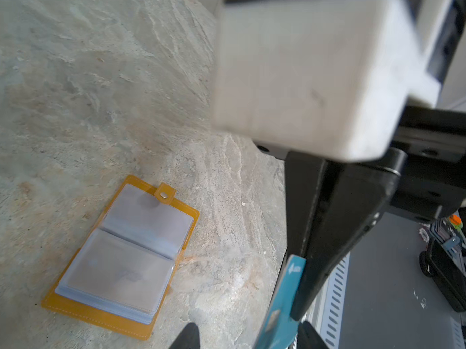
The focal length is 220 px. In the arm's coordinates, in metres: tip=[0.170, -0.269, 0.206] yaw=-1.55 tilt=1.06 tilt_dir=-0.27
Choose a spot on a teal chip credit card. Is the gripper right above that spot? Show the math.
Teal chip credit card: at (282, 335)
Where the gripper would land: (159, 340)
Offset right in the image ≈ 0.032 m
Offset up in the image ≈ 0.000 m
Image right, in the arm's axes = (cos(yaw), sin(yaw)) = (cos(-1.55), sin(-1.55)) = (0.021, -1.000)
Image up, in the arm's axes = (-sin(yaw), cos(yaw)) = (1.000, 0.021)
Move = offset right * image right + offset up * image up = 0.032 * (0.021, -1.000) + 0.000 * (1.000, 0.021) = (0.001, -0.032) m
New position = tip + move = (0.170, -0.269) + (0.001, -0.032) = (0.171, -0.301) m
Distance to move = sqrt(0.001^2 + (-0.032)^2) = 0.032 m
Lined up (within 0.02 m)? 0.032 >= 0.02, so no
